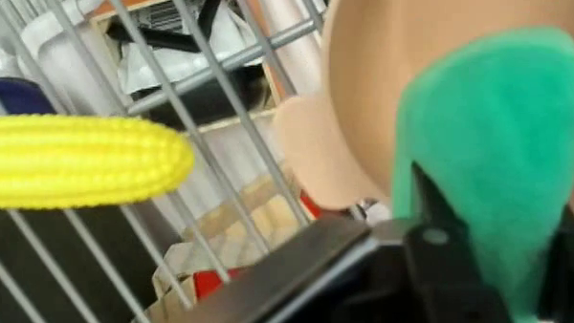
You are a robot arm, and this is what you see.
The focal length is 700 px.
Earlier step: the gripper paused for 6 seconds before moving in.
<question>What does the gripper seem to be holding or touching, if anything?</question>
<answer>A soft-looking green object</answer>
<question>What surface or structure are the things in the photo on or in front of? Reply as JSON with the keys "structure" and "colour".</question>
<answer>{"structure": "wire rack", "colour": "silver-grey"}</answer>
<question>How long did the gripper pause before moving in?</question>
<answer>It paused for 6 seconds.</answer>
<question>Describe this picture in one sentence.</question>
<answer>A close-up wrist-camera view shows a yellow toy corn cob, a tan-pink bowl-like item and a blurry green object near a dark gripper, with a metal wire rack and assorted items behind them.</answer>
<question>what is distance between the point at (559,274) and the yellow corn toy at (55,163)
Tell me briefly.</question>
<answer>The distance from the point at (559,274) to the yellow corn toy at (55,163) is 17.6 cm.</answer>
